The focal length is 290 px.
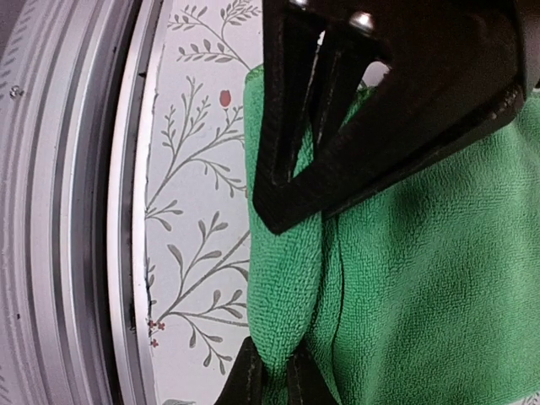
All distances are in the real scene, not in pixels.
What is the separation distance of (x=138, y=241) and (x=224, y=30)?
0.113 m

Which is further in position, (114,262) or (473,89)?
(114,262)

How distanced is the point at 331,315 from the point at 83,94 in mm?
171

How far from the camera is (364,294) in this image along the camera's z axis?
9.6cm

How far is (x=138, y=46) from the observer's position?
0.145 metres

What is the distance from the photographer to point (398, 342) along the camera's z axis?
0.095 m

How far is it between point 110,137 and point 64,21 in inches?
4.36

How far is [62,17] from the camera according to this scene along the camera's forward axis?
146 mm

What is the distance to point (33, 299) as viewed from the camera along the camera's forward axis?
12.8 cm

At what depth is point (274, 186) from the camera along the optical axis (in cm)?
8.1

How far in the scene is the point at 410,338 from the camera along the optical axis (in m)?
0.095

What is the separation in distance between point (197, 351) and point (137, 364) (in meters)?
0.053

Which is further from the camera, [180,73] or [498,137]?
[180,73]

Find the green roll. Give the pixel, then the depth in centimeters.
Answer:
[283,287], 8.1 centimeters

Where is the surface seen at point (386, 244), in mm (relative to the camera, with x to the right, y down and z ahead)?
(41, 16, 97)

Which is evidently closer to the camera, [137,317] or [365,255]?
[365,255]

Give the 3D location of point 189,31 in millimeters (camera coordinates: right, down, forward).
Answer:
(-44, -90, 131)

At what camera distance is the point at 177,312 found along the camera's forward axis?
4.69 inches
